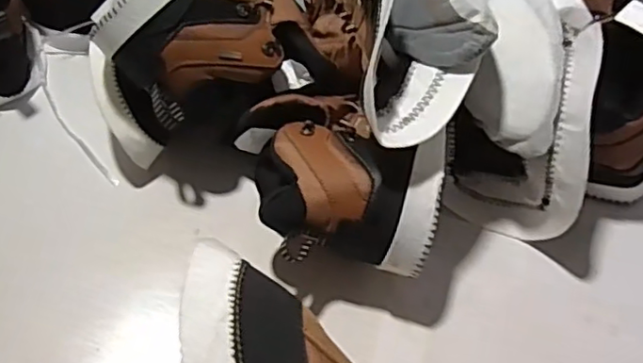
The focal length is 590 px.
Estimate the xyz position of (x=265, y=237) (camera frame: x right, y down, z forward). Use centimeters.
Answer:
(-4.9, 4.5, 49.6)

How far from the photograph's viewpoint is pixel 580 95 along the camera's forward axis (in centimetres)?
45.4

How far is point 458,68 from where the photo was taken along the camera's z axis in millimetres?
430

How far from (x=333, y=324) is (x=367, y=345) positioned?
0.03 meters

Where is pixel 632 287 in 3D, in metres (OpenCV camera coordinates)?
(0.224, 0.075, 0.519)

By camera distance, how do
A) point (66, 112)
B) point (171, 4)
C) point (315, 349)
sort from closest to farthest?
1. point (315, 349)
2. point (171, 4)
3. point (66, 112)

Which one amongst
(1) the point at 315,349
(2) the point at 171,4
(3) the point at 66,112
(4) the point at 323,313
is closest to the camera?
(1) the point at 315,349

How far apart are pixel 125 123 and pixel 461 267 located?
0.976 feet

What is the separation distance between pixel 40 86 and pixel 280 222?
31.8 centimetres

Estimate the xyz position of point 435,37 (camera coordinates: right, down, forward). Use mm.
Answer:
(76, -102, 433)

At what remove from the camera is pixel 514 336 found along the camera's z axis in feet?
1.60

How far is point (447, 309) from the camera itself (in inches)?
19.28

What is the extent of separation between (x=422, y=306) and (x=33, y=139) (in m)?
0.39

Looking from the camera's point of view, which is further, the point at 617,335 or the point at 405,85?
the point at 617,335

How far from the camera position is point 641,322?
50.5 centimetres

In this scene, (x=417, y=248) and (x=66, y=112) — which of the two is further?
(x=66, y=112)

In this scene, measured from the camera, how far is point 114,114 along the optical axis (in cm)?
48.4

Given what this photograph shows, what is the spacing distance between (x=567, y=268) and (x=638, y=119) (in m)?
0.12

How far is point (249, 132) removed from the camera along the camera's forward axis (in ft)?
1.65

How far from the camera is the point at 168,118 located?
0.45 meters

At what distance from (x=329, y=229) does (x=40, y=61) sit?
38.0 centimetres

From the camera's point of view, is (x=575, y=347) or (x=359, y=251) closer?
(x=359, y=251)

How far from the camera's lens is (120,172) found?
1.725 feet
